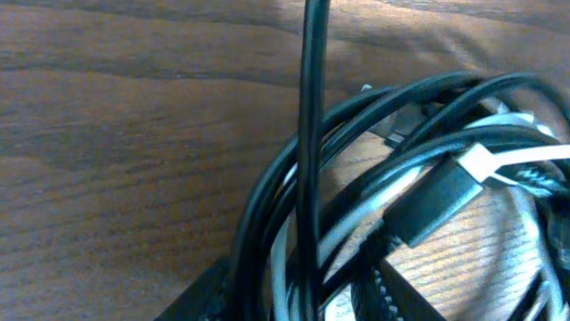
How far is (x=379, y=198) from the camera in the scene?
85 mm

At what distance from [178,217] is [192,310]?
0.032 m

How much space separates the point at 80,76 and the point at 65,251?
42 mm

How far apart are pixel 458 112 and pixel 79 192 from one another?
0.327 feet

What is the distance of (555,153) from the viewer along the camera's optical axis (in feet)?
0.315

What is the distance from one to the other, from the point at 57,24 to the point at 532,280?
0.181 m

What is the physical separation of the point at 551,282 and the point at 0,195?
0.180 meters

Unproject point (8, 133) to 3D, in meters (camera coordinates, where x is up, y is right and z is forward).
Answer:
(0.006, -0.062, 0.081)

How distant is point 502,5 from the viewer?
12.2cm

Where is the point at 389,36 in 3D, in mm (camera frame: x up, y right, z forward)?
(39, 33, 109)

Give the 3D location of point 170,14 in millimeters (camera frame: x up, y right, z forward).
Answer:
(37, -29, 89)

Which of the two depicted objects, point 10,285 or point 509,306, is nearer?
point 10,285

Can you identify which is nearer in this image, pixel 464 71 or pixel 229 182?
pixel 229 182

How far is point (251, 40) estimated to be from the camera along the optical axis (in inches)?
3.77

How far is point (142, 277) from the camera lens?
93mm

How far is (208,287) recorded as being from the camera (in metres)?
0.075

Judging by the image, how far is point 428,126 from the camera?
0.305ft

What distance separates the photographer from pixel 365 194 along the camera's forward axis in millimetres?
85

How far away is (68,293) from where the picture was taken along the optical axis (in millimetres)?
88
